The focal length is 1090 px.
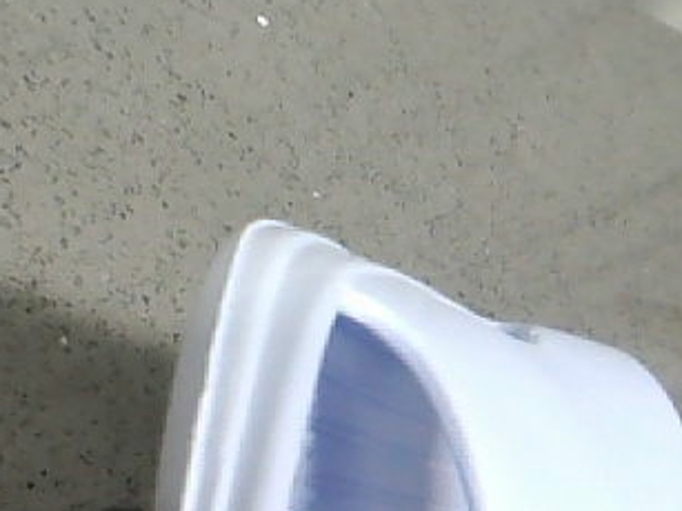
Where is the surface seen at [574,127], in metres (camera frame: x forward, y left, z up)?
(0.559, -0.113, 0.062)

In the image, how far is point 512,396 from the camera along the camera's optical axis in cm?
16.0

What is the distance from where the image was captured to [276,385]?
0.116 m

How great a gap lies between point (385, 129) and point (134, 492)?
204 mm

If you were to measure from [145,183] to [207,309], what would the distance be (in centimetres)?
20.4

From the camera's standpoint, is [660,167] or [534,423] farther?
[660,167]

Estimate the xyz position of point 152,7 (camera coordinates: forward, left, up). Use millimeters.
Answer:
(360, 62, 82)

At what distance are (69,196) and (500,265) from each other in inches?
8.34

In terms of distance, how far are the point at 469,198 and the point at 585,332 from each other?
81 mm

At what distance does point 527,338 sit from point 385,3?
1.026 feet

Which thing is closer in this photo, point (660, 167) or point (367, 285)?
point (367, 285)

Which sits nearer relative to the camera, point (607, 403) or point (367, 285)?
point (367, 285)

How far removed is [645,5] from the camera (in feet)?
2.271

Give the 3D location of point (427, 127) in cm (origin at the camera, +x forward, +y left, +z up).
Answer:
(45.9, -3.5, 5.2)

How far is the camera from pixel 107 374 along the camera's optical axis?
28.7 centimetres

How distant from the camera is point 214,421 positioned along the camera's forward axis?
0.354 ft

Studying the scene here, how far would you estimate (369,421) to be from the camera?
0.550 feet

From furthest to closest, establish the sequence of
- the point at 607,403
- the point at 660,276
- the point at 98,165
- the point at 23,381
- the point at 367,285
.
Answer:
the point at 660,276
the point at 98,165
the point at 23,381
the point at 607,403
the point at 367,285

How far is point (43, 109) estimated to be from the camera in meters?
0.307

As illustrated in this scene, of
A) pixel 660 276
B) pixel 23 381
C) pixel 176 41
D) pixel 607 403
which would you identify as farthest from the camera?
pixel 660 276

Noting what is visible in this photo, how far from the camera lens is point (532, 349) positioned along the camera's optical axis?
7.01 inches

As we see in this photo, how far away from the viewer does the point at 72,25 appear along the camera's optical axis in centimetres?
32.9
